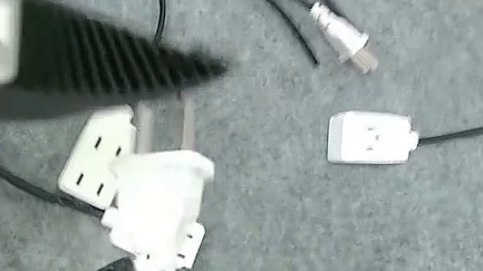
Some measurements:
The real width of the white plug at pixel x=360, y=136 is roughly 3.1 centimeters.
The white plug at pixel x=360, y=136 lies at roughly 31.0 centimeters from the camera.
Measured along its longest side, the white plug at pixel x=360, y=136 is about 5.7 centimeters.
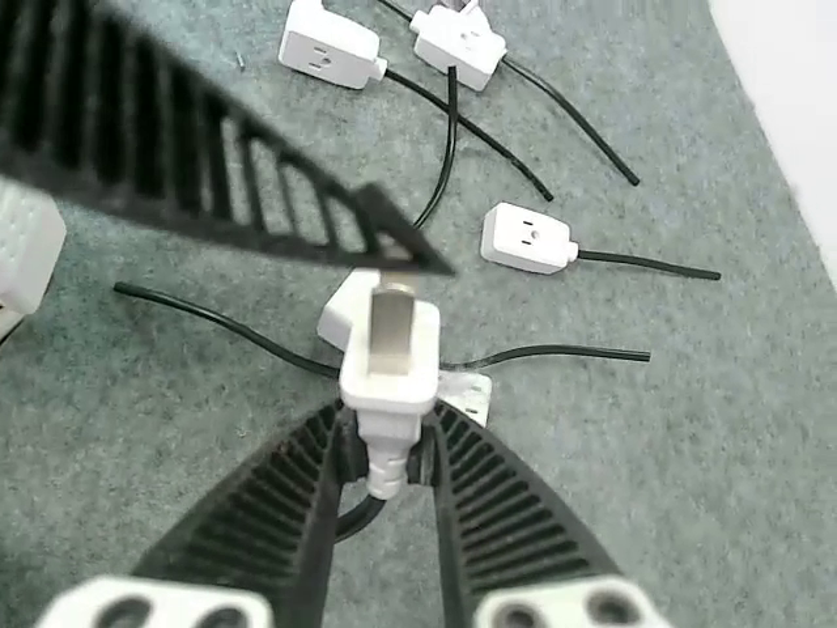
The white plug at pixel x=525, y=238 lies at roughly 33.6 centimeters from the camera.
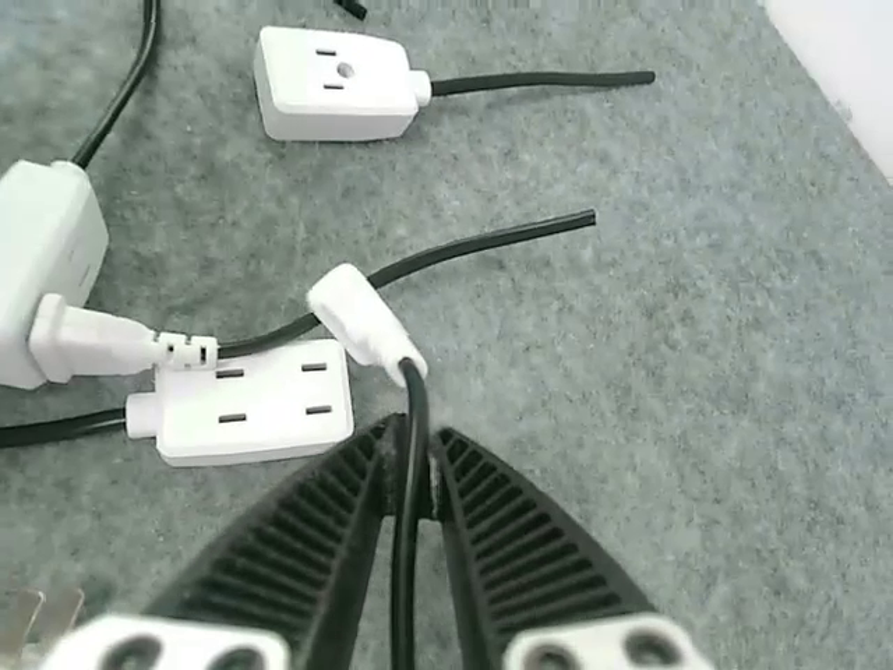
The small white plug at pixel x=342, y=299 lies at roughly 14.3 centimeters from the camera.
